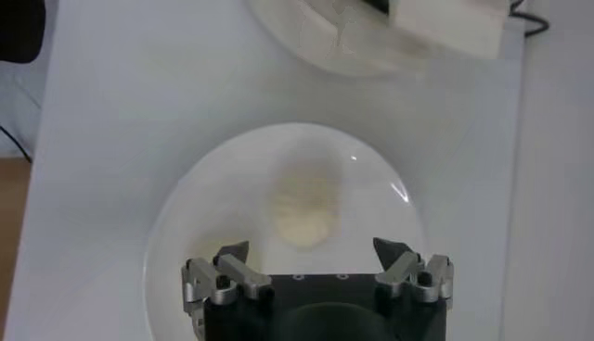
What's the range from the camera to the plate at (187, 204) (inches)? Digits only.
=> 11.7
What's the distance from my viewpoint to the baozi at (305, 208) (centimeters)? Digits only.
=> 34.4
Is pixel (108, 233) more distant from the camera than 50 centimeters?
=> No.
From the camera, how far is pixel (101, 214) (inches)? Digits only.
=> 11.3
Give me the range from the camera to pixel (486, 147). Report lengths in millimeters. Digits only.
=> 434
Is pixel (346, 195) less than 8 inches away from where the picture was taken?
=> No.
